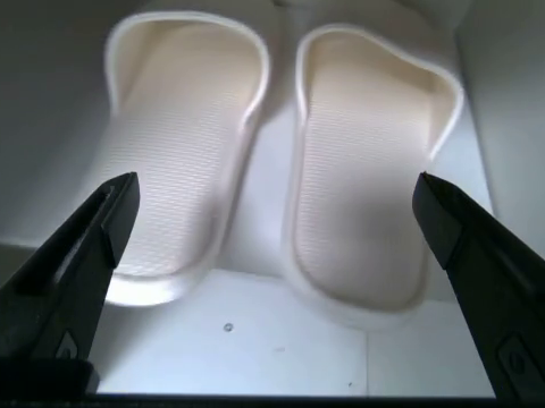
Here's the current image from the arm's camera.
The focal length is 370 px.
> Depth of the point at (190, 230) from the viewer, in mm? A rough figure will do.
181
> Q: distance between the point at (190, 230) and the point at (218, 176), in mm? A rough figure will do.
35
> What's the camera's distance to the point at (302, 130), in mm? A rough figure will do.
214
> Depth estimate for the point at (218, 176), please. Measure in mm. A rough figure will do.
198
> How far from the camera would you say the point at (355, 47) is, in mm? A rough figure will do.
250
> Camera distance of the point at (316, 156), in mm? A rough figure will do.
207
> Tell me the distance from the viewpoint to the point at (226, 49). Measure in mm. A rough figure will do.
238
